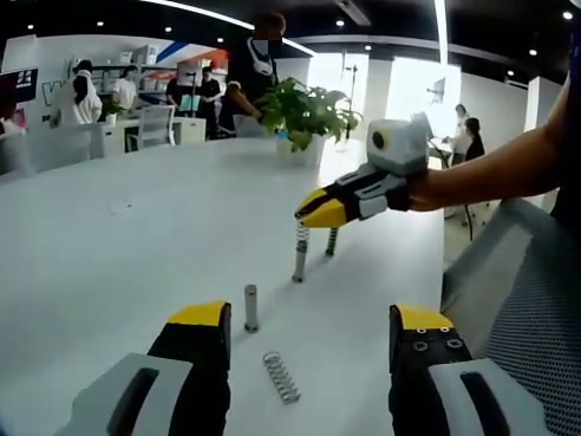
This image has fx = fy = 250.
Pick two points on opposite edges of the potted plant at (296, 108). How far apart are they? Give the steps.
Actual span ≈ 25.9 cm
Edge pixels: (275, 88), (325, 137)
Span in the image = √((325 − 275)² + (137 − 88)²) = 70 px
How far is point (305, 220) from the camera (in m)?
0.279
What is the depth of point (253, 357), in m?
0.188
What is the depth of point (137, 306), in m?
0.206
